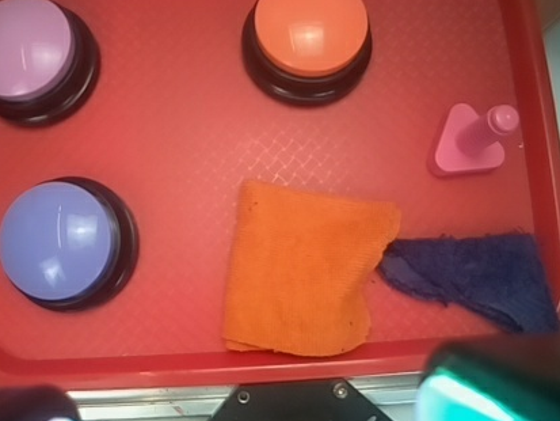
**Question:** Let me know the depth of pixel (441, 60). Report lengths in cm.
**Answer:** Its depth is about 31.8 cm.

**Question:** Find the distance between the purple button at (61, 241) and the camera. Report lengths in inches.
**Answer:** The purple button at (61, 241) sits about 9.8 in away.

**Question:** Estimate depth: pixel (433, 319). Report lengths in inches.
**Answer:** Around 11.2 in.

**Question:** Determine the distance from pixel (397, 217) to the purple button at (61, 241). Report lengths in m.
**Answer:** About 0.205 m apart.

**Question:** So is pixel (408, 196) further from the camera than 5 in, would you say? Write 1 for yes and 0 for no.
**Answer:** 1

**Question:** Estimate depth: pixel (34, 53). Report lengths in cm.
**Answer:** Roughly 26.9 cm.

